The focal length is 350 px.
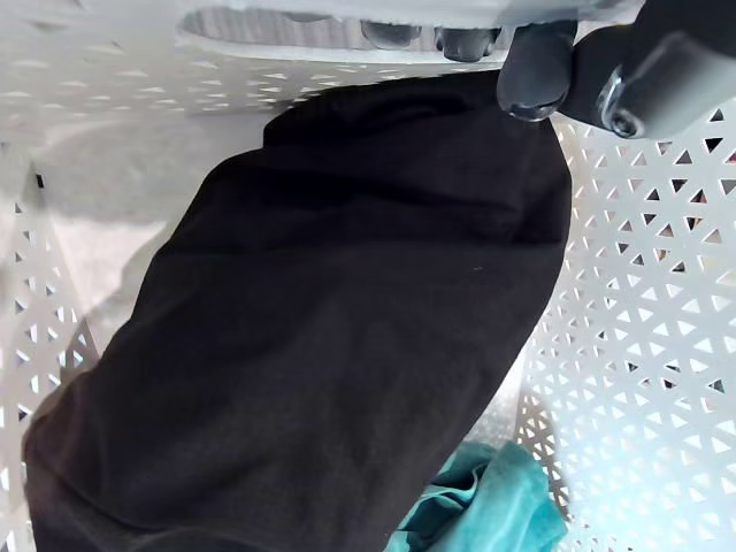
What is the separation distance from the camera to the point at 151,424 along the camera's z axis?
0.06m

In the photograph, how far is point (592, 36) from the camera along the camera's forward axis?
0.136 ft

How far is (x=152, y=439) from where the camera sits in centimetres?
6.3
